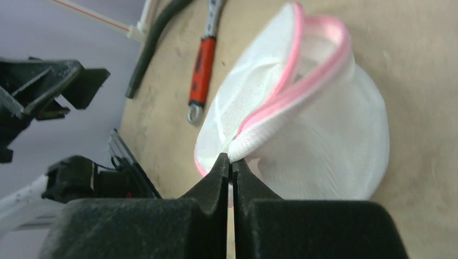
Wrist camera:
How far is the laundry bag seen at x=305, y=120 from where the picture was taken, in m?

0.160 m

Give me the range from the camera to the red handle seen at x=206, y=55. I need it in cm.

34.4 cm

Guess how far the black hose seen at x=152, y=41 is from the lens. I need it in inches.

21.2 in

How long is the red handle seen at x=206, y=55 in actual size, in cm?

10.1 cm

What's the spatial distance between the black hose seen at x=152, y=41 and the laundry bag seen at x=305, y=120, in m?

0.491 m

